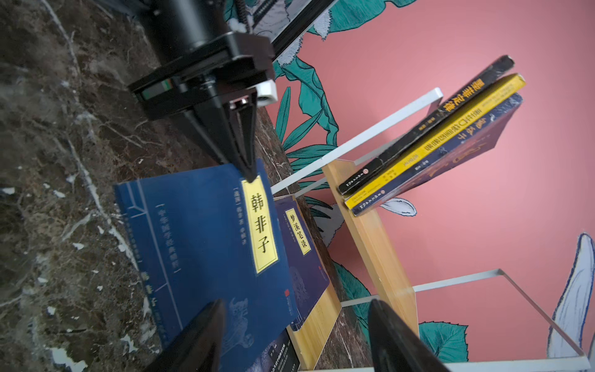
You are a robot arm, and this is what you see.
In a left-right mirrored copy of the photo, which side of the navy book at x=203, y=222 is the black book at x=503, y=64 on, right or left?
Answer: Left.
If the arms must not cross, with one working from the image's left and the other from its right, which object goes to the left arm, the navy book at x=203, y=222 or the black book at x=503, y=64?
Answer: The navy book.
